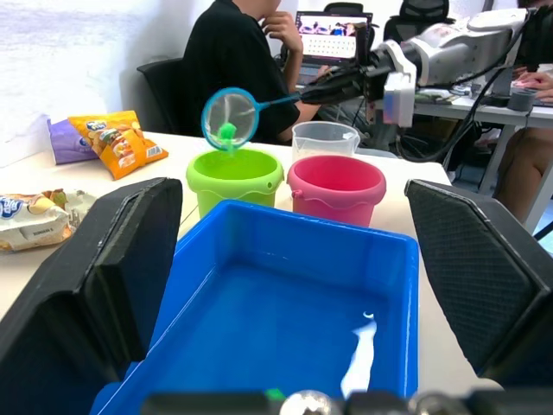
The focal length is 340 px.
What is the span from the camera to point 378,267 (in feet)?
1.04

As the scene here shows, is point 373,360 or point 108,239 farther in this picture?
point 373,360

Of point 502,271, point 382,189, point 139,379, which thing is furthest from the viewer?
point 382,189

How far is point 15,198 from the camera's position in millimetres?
396

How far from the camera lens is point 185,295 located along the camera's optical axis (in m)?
0.31

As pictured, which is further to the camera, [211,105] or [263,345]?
[211,105]

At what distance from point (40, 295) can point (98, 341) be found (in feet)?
0.05

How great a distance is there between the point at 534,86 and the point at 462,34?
101.6cm

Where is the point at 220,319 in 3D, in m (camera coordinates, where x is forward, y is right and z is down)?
(0.303, -0.049, 0.102)

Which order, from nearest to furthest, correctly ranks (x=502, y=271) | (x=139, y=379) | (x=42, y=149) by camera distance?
1. (x=502, y=271)
2. (x=139, y=379)
3. (x=42, y=149)

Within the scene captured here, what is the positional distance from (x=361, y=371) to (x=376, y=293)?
3.39 inches

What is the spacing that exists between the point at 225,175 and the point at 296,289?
18.3 cm

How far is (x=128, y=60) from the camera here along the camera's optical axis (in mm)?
947

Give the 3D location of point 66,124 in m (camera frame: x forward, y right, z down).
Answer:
(0.633, -0.394, -0.154)

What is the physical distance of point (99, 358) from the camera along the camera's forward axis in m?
0.06

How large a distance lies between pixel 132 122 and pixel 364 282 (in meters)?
0.55

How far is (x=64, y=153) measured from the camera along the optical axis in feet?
2.07

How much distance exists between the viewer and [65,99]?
2.523ft

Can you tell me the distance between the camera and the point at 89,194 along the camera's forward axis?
44.7 cm

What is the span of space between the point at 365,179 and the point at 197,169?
0.659 feet

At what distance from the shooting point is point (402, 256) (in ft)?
0.98

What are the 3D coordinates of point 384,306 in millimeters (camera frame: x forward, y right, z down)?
(320, 103, 95)
